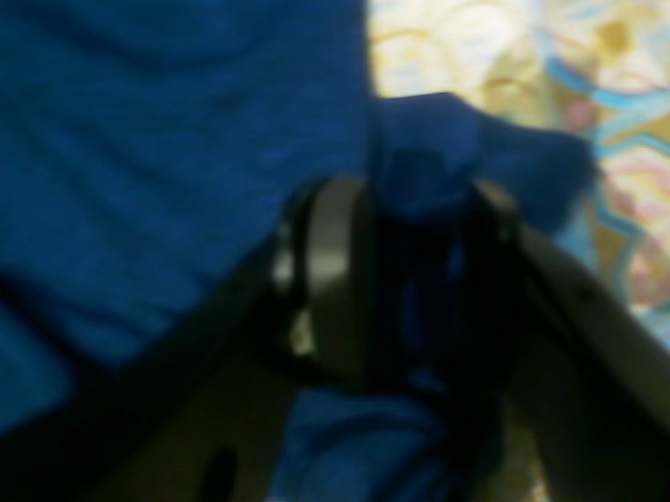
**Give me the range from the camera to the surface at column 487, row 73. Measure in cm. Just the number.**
17.0

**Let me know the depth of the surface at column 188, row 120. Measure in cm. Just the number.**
15.8

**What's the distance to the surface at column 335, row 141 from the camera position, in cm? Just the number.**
15.6

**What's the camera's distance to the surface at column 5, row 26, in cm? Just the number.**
15.7

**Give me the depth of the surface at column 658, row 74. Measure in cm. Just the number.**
16.8

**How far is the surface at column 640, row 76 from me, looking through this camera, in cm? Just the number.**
16.9

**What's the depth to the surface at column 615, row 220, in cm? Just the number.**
18.0

